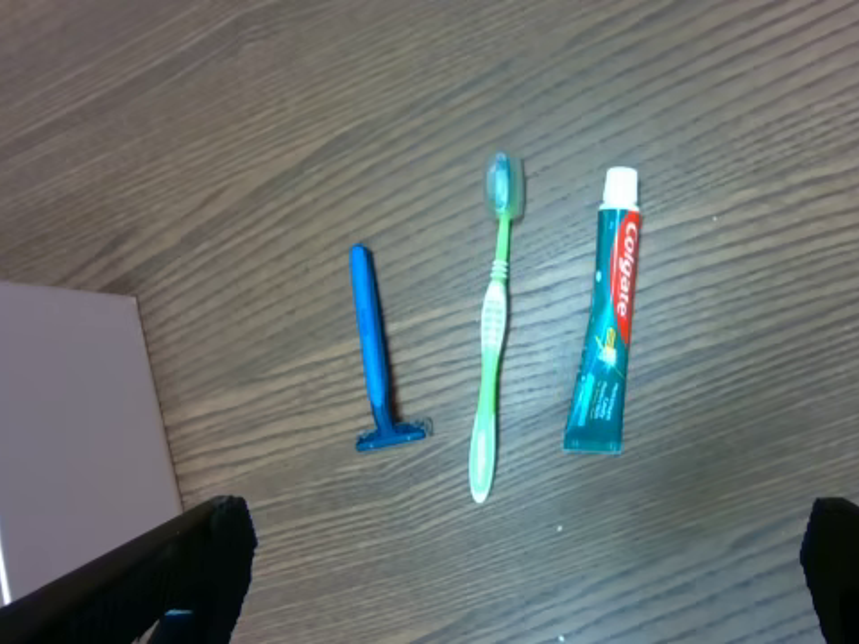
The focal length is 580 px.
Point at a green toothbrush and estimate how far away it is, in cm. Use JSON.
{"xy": [501, 177], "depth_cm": 31.0}
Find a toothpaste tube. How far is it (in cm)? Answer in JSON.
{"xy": [593, 432], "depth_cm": 29.5}
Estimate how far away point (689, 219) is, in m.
0.307
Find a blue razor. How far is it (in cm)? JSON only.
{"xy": [391, 435], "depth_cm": 31.9}
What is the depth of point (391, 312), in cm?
33.4
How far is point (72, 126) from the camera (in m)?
0.384
